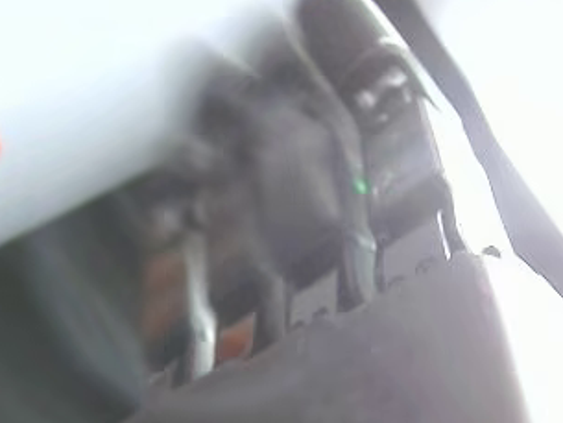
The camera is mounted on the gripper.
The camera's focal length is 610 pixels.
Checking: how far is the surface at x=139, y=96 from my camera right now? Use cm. about 44.3 centimetres
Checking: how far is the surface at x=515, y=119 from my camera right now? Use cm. about 48.5 centimetres
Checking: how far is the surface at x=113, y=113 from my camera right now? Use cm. about 44.3 centimetres
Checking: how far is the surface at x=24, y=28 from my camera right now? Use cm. about 26.0 centimetres
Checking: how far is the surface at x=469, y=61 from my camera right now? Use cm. about 48.9 centimetres
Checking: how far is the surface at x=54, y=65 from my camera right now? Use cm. about 31.0 centimetres
